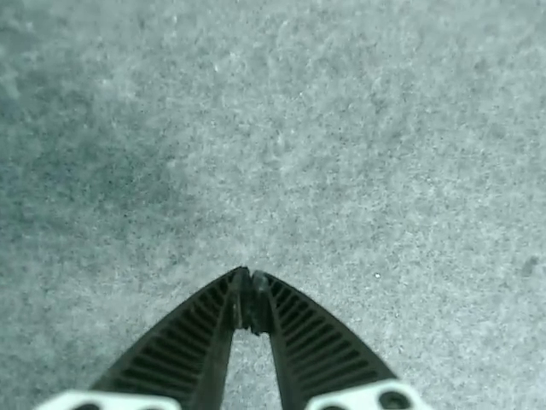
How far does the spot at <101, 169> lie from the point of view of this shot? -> about 186 millimeters
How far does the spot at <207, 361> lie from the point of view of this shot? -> about 90 millimeters
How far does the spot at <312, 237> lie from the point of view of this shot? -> about 195 millimeters
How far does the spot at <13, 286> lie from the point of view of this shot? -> about 183 millimeters
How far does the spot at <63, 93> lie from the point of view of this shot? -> about 184 millimeters
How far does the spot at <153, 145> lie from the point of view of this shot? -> about 188 millimeters
